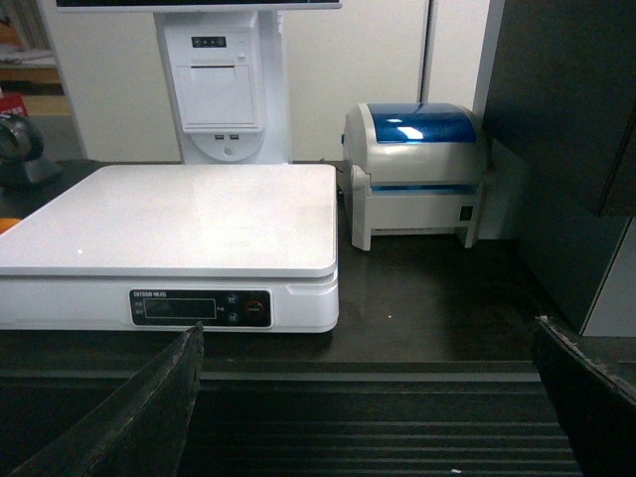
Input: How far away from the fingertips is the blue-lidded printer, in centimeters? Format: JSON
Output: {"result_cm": 41.9}
